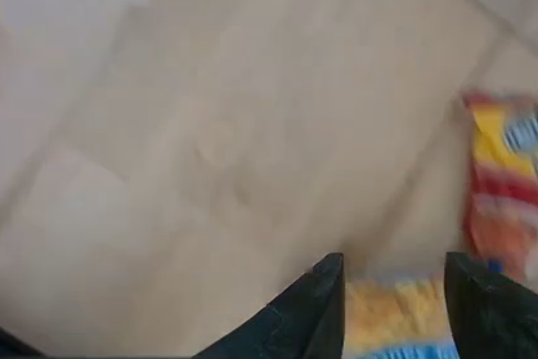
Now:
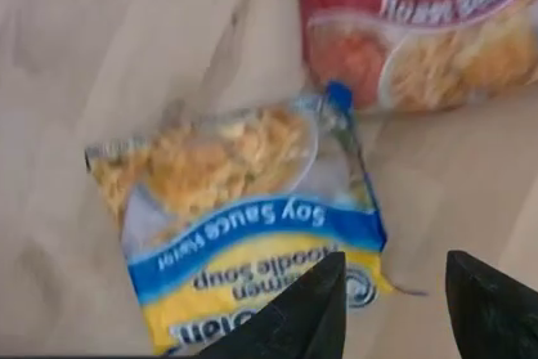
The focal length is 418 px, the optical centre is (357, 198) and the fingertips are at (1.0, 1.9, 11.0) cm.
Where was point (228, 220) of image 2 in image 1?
[388, 357]
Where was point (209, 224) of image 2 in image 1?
[371, 358]
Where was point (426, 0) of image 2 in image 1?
out of view
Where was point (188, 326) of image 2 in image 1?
out of view
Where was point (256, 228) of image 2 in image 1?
out of view
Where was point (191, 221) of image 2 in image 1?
[360, 353]
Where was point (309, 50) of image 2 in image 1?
[470, 220]
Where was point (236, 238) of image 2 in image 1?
out of view
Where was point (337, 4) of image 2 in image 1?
[506, 195]
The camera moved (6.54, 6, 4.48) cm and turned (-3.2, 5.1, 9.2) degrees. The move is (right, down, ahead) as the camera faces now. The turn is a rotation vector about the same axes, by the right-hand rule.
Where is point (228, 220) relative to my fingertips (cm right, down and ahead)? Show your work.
Same point in image 1: (388, 357)
Lens distortion: small
Corrected for the turn = (388, 357) rotated by (3.2, -5.1, -9.2) degrees = (373, 326)
Parallax in x = 373 − 228 = 145 px
Pixels from centre = 373 − 357 = 16 px
Depth = (focal length × move right − pixels from centre × move ahead) / parallax = (418 × 6.54 − 16 × 4.48) / 145 = (2733.72 − 71.68) / 145 = 2662.04 / 145 = 18.4 cm
Right of the camera = (x − centre x) × depth / focal length = (228 − 357) × 18.4 / 418 = -5.7 cm
Down from the camera = (y − centre y) × depth / focal length = (220 − 198) × 18.4 / 418 = 1.0 cm
Offset = (right, down, depth) − fingertips = (-5.7, 1.0, 18.4) − (1.0, 1.9, 11.0) = (-6.7, -0.9, 7.4) cm
Between the fingers? no
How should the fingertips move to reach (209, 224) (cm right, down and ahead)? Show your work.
Same point in image 1: (371, 358)
Lens distortion: small
Corrected for the turn = (371, 358) rotated by (3.2, -5.1, -9.2) degrees = (357, 330)
Parallax in x = 357 − 209 = 148 px
Pixels from centre = 357 − 357 = 0 px
Depth = (focal length × move right − pixels from centre × move ahead) / parallax = (418 × 6.54 − 0 × 4.48) / 148 = (2733.72 − 0) / 148 = 2733.72 / 148 = 18.5 cm
Right of the camera = (x − centre x) × depth / focal length = (209 − 357) × 18.5 / 418 = -6.6 cm
Down from the camera = (y − centre y) × depth / focal length = (224 − 198) × 18.5 / 418 = 1.2 cm
Offset = (right, down, depth) − fingertips = (-6.6, 1.2, 18.5) − (1.0, 1.9, 11.0) = (-7.6, -0.7, 7.5) cm
Between the fingers? no
